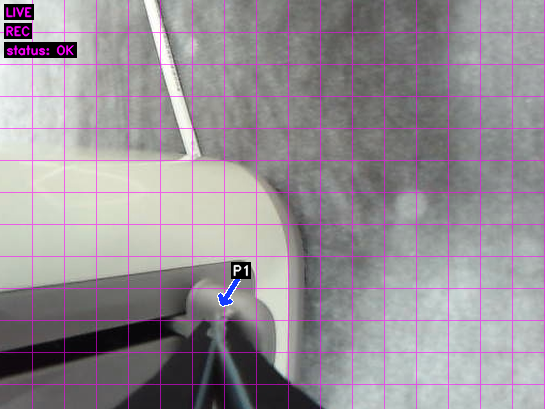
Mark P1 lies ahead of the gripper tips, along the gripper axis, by 2 centimetres.
